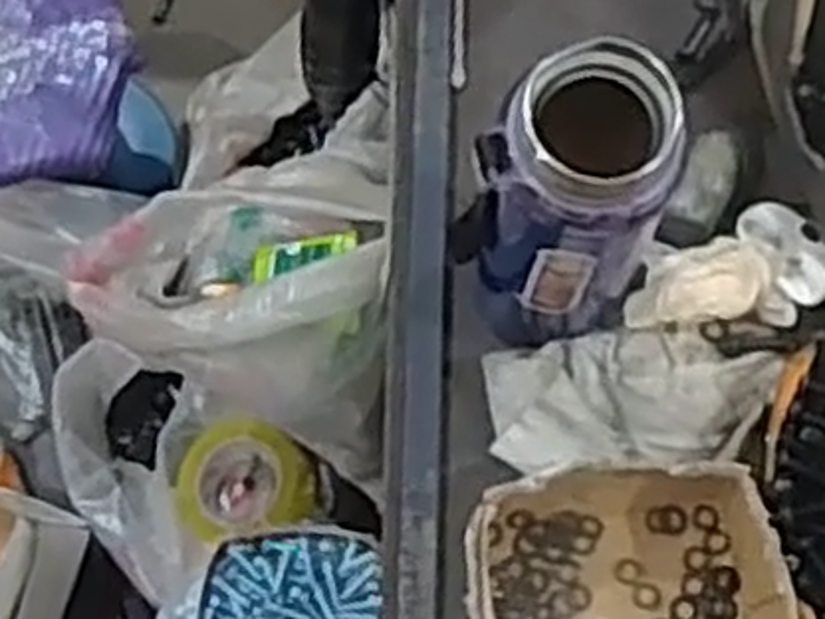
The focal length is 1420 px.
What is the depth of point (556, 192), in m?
0.619
